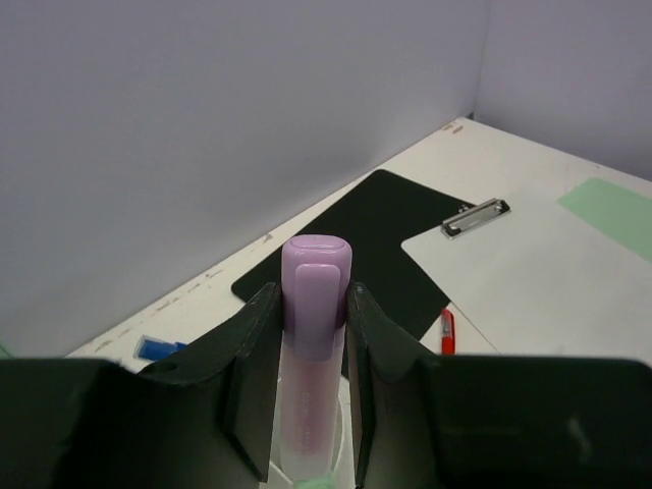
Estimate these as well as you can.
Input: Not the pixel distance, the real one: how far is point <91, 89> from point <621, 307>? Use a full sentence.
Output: The Euclidean distance from point <91, 89> to point <621, 307> measures 54.5 cm.
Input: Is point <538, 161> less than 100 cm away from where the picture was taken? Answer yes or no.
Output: Yes
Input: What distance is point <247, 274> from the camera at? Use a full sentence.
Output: The estimated depth of point <247, 274> from the camera is 49.2 cm.
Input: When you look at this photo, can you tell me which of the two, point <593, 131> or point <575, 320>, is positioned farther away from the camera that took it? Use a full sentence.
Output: Measured from the camera, the farther of point <593, 131> and point <575, 320> is point <593, 131>.
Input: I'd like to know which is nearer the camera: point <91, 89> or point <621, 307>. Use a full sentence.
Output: Between point <621, 307> and point <91, 89>, the nearer to the camera turns out to be point <91, 89>.
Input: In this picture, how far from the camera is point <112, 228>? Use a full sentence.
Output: As far as I can tell, point <112, 228> is 40.2 cm from the camera.
